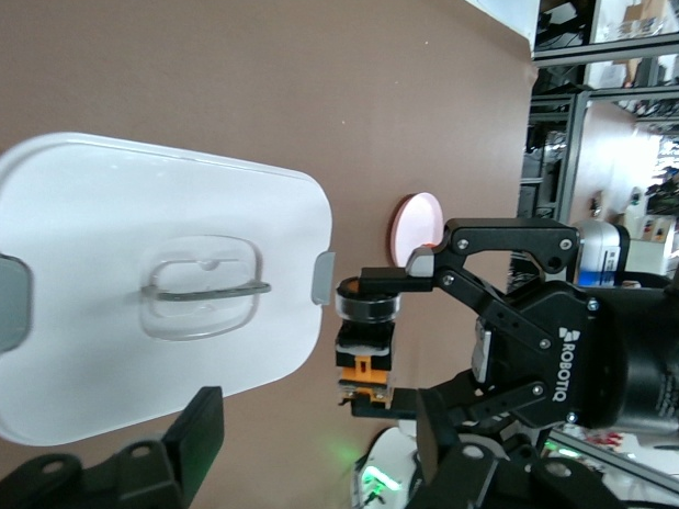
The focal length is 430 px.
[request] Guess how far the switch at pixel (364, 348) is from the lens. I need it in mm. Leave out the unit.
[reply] 207
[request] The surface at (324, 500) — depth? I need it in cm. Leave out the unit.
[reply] 84.9
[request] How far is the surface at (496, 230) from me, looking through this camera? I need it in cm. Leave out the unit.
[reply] 18.3
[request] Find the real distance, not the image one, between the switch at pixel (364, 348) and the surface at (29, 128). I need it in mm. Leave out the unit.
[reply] 393
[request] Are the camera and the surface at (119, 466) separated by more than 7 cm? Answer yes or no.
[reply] yes
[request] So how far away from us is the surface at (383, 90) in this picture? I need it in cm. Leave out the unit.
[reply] 76.4
